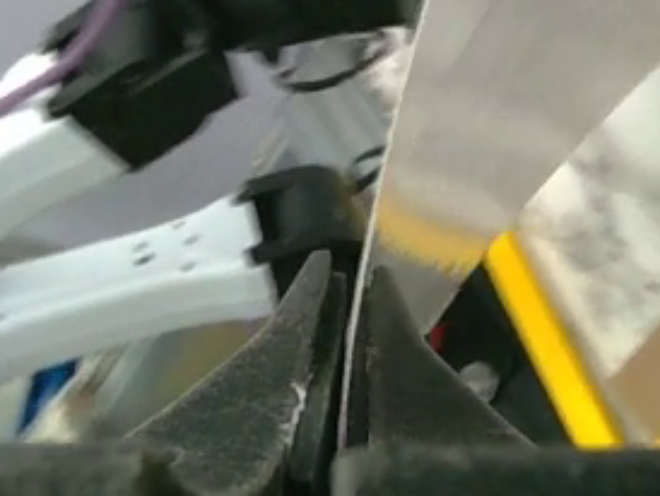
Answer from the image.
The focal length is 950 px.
Prompt: What's the camera's distance to point (114, 8), in m? Tell me briefly.
Response: That's 0.424 meters.

Prompt: Which is nearer in depth, point (42, 309) or point (519, 487)? Tell me briefly.
Response: It's point (519, 487).

Prompt: I'd like the distance from the camera to point (610, 268). Report lengths in m. Tell me briefly.
Response: 0.543 meters from the camera.

Prompt: which one closer to camera, point (658, 140) or point (95, 61)? Tell me briefly.
Response: The closer one is point (95, 61).

Prompt: What's the camera depth reading for point (523, 372), in m? Tell me briefly.
Response: 0.575 meters from the camera.

